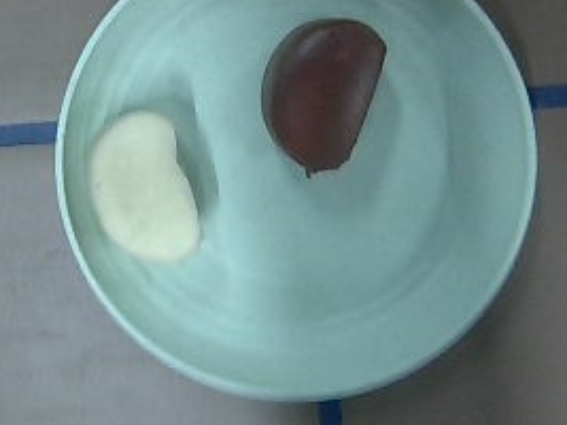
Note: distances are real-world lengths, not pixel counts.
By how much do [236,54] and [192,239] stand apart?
0.276ft

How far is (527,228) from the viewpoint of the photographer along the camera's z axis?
1.478 feet

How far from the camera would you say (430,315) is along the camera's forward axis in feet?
1.444

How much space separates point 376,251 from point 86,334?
0.138 meters

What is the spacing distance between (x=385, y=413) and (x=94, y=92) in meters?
0.197

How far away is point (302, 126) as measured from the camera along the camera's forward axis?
0.393 metres

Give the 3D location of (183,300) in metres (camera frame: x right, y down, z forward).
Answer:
(-0.045, 0.039, 0.441)

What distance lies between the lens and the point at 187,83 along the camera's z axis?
42.7 cm

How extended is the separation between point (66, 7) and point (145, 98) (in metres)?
0.053

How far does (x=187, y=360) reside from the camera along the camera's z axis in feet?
1.412

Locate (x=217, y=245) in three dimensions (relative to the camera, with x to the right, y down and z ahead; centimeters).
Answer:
(-3.0, 1.5, 44.2)

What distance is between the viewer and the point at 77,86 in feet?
1.326

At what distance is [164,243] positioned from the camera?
1.324ft

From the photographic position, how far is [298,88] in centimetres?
39.0

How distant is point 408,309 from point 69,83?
0.583 feet

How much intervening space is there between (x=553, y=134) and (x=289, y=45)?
0.127 meters

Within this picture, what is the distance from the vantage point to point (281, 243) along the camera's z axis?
44.4 centimetres

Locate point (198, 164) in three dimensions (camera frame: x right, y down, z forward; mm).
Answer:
(-38, -21, 435)
